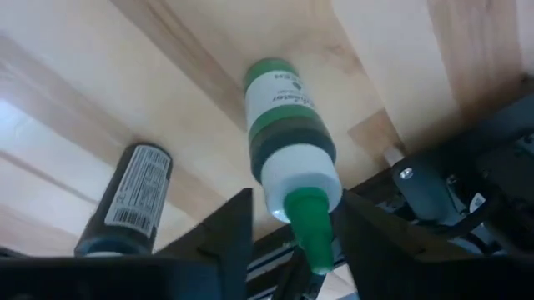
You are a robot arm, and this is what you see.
- An instruction says 'move ___ from the green-capped bottle near (288,150) to reach the dark bottle near (126,200)' in the camera's view. Which word would make it wrong, left or right?
1. left 2. right
- 2
- In a mirrored copy of this image, which would be further left, the green-capped bottle near (288,150) or the dark bottle near (126,200)?
1. the dark bottle 2. the green-capped bottle
- 2
- If the photo were flipped upside down, which of the dark bottle near (126,200) or the green-capped bottle near (288,150) would end up nearer the top edge?
1. the dark bottle 2. the green-capped bottle
- 1
- If the camera focused exactly on the dark bottle near (126,200), would the green-capped bottle near (288,150) be blurred because it lies in front of the focus or behind the focus?
1. in front of the focus 2. behind the focus
- 1
- Using top-left origin pixel coordinates, which of the green-capped bottle near (288,150) or the dark bottle near (126,200) has the minimum vertical coordinate?
1. the green-capped bottle 2. the dark bottle
- 1
- If a flash went off at the camera, which object would its light reach first, the green-capped bottle near (288,150) or the dark bottle near (126,200)?
1. the dark bottle 2. the green-capped bottle
- 2
